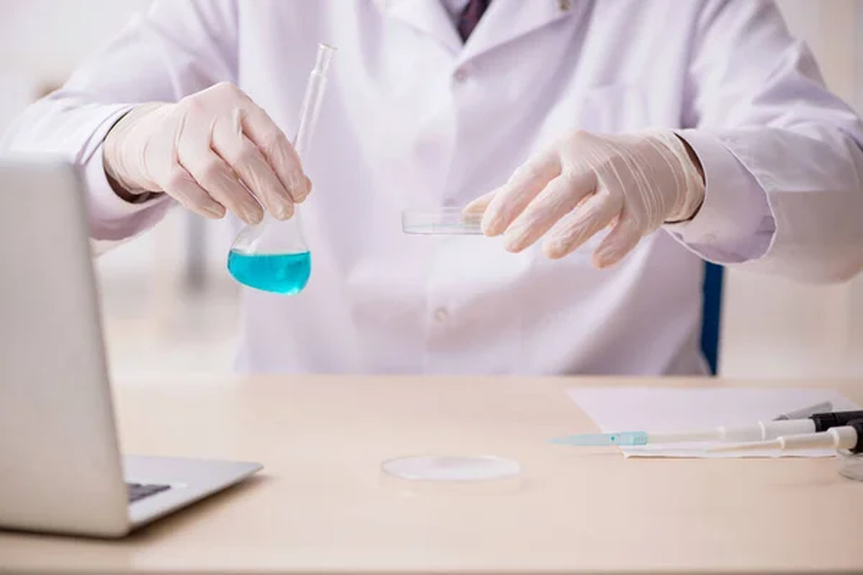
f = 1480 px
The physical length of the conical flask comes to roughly 21 cm.
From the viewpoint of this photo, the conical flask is 122 cm away.
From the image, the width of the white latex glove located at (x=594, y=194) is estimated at 11 cm.
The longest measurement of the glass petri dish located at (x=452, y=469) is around 10 cm.
